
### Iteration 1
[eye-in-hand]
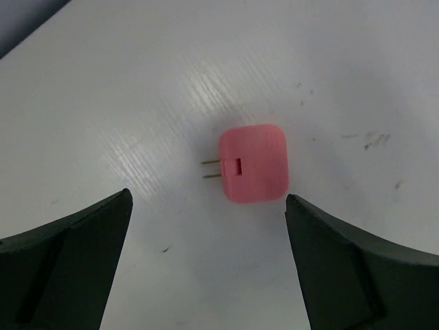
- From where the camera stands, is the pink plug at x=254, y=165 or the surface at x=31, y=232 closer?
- The surface at x=31, y=232
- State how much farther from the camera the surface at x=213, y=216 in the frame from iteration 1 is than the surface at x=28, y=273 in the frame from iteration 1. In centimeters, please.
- 17.8 cm

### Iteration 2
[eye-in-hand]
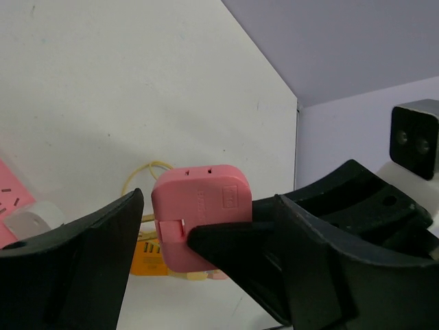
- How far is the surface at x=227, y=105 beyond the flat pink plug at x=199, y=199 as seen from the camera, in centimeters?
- 44.4 cm
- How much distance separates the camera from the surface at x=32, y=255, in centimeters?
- 6.3 cm
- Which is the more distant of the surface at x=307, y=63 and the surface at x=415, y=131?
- The surface at x=307, y=63
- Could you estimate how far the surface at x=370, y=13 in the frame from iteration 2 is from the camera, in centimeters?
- 59.1 cm

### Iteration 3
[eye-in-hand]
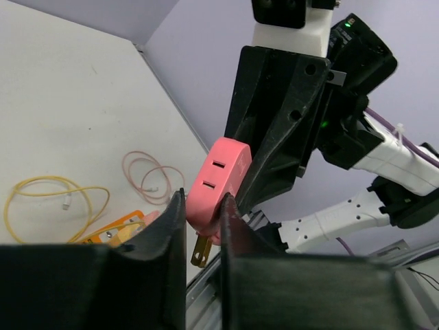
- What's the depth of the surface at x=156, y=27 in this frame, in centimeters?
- 91.5 cm

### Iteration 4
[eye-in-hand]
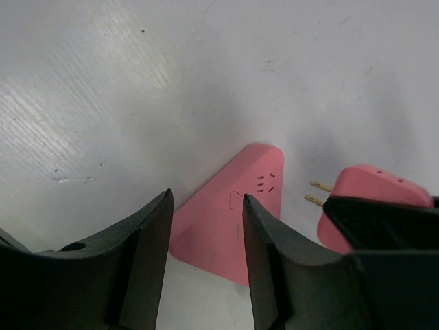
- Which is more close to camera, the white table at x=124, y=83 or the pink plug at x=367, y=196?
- The pink plug
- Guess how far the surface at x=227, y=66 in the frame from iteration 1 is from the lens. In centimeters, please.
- 22.8 cm

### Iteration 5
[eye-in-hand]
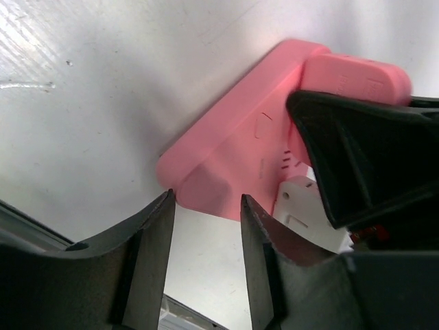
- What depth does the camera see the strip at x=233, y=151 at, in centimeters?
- 15.9 cm
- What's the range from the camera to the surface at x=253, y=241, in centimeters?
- 10.0 cm
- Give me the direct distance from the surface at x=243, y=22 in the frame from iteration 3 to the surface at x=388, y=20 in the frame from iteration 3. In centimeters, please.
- 37.7 cm

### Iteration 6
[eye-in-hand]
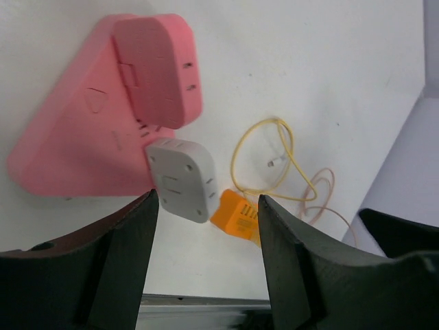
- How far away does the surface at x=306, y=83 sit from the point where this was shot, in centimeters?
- 38.1 cm
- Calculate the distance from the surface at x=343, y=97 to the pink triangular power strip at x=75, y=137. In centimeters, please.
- 44.3 cm
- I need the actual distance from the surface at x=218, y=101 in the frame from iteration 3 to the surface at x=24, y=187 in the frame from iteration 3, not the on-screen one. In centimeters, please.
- 61.9 cm
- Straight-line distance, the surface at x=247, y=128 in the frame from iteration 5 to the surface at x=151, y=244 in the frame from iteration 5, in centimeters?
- 8.8 cm
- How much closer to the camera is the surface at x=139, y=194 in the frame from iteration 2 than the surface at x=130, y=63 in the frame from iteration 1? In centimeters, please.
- 8.4 cm
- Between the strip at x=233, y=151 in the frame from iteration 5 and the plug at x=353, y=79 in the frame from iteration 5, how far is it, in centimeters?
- 7.6 cm
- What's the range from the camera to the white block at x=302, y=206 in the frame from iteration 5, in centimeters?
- 18.5 cm
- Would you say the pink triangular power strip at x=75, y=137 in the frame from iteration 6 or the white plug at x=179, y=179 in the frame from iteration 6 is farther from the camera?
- The white plug
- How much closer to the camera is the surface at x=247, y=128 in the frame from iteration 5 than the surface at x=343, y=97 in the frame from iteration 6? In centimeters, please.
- 31.1 cm
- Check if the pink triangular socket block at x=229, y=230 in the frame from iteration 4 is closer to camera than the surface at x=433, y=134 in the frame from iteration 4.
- Yes
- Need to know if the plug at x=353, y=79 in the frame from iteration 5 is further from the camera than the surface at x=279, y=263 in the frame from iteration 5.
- Yes
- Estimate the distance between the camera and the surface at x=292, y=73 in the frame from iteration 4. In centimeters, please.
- 27.3 cm
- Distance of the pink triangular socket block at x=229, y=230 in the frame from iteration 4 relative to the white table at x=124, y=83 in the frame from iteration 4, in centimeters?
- 15.3 cm
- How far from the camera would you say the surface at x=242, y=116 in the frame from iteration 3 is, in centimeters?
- 19.0 cm
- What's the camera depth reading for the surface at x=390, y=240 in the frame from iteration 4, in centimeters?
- 16.1 cm
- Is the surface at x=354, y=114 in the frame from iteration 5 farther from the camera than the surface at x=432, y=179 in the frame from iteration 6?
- No
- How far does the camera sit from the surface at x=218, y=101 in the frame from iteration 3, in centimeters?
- 87.9 cm
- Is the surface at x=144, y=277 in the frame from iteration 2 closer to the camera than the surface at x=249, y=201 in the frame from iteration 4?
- No
